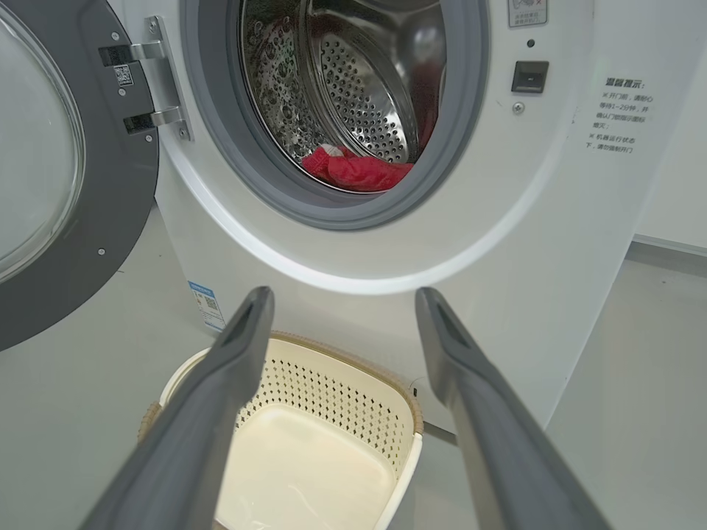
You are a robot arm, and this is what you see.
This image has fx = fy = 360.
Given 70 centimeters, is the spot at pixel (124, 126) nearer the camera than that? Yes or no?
yes
